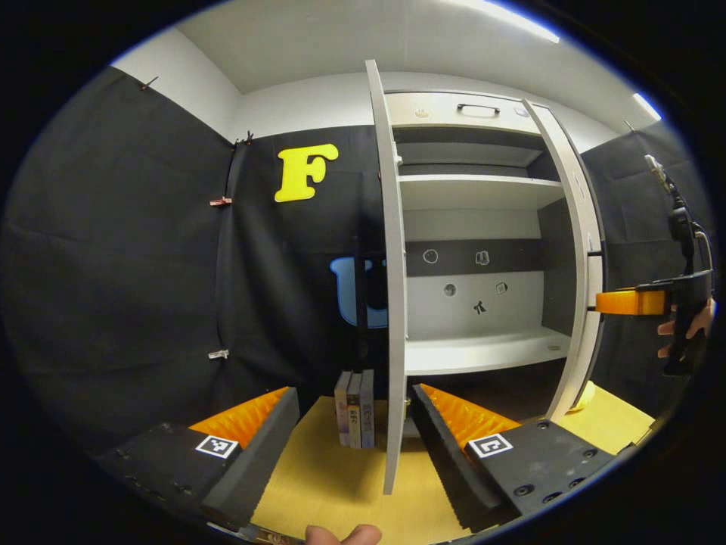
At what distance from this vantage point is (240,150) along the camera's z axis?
1.01 meters

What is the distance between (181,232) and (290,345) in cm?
70.0

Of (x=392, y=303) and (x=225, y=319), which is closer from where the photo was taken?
(x=392, y=303)

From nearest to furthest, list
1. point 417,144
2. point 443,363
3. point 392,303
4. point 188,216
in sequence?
point 392,303, point 443,363, point 417,144, point 188,216

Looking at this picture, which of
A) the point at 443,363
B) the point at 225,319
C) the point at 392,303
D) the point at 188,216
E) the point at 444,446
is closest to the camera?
the point at 444,446

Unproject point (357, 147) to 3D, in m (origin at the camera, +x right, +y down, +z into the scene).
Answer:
(-0.022, -0.674, 1.015)

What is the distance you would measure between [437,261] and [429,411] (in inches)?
26.47

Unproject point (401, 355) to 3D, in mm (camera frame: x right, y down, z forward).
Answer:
(38, 90, 217)

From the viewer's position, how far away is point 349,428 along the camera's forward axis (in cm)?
56.3

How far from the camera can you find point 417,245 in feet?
2.46

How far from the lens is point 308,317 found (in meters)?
0.99

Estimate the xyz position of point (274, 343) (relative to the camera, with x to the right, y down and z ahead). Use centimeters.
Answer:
(-38.7, 35.5, 97.6)

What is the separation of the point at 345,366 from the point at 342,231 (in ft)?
2.19

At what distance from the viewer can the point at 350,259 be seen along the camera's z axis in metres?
1.01

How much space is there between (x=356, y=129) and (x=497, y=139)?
2.536 ft

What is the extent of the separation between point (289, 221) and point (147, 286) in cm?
66.4

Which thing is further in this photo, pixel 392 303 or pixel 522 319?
pixel 522 319

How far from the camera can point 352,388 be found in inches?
23.32

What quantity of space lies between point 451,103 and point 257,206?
0.91 meters

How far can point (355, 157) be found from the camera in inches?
39.89

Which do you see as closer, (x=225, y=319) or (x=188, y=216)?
(x=188, y=216)

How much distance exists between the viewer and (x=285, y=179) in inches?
40.07

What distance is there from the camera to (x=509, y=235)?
0.69 metres
